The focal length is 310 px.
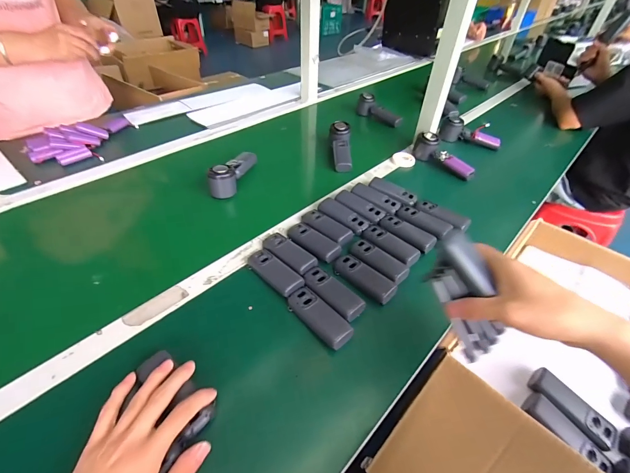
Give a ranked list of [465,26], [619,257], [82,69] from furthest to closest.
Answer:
[82,69]
[465,26]
[619,257]

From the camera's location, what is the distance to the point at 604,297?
1.868 feet

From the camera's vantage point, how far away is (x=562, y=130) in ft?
3.104

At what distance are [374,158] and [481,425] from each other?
813 mm

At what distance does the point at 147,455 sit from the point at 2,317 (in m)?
0.965

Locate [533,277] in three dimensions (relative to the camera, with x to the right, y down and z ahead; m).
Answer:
(0.214, 0.040, 0.300)

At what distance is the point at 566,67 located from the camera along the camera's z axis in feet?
3.901

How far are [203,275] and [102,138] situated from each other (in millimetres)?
577

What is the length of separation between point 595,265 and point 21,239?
56.00 inches

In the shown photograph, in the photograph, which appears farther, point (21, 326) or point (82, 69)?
point (21, 326)

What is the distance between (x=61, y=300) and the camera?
1043 millimetres

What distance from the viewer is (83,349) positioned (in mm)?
401

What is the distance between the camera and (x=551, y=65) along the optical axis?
1220 mm

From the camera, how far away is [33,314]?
97.2 centimetres

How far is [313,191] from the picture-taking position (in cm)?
123.6

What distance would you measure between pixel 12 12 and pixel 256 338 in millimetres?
913

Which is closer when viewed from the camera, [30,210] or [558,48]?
[30,210]

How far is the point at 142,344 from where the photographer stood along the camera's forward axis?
0.428 m

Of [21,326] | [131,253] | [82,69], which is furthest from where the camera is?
[131,253]

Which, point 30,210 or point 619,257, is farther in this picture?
point 30,210

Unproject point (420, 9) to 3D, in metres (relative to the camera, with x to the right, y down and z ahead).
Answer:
(0.478, -1.030, 1.393)

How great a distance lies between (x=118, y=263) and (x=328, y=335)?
108.5 cm

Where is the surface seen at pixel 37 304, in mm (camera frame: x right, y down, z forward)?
(-887, 218, 981)
